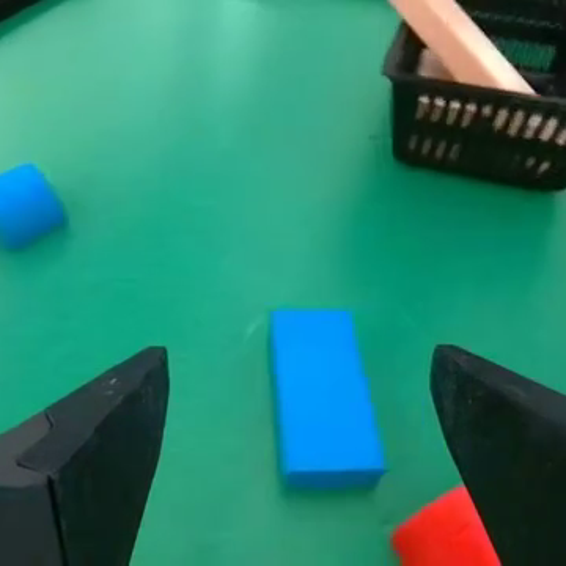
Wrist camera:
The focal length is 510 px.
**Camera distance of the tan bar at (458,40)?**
roughly 23.0 cm

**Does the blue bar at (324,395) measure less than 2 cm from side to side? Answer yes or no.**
no

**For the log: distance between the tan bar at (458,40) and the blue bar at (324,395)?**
roughly 17.6 cm

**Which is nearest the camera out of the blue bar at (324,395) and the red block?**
the red block

